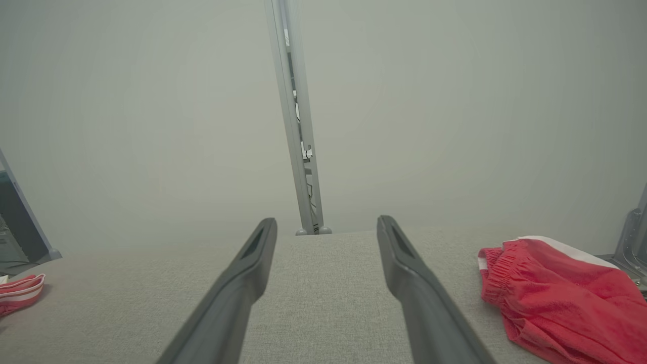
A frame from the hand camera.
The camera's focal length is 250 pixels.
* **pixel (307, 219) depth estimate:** 74.9 cm
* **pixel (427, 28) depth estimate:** 57.1 cm
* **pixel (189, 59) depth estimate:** 62.3 cm
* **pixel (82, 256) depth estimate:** 51.2 cm
